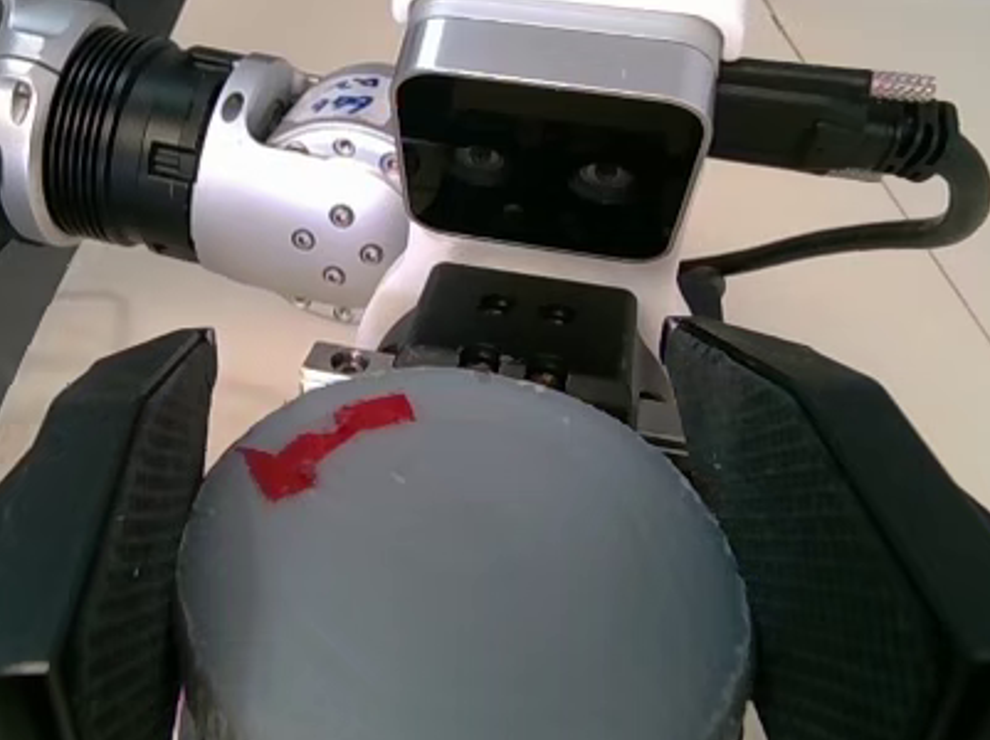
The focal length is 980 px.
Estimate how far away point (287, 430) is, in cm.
8.8
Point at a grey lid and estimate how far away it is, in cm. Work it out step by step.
Pixel: (470, 647)
Opposite edges: (184, 615), (744, 610)
Size in the image = sqrt((744 - 184)**2 + (615 - 610)**2) = 560 px
Actual size ~ 4.4 cm
Distance = focal length * actual size / size in the image = 980 * 4.4 / 560 = 7.7 cm
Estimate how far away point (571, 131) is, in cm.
12.9
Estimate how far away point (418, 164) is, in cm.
14.5
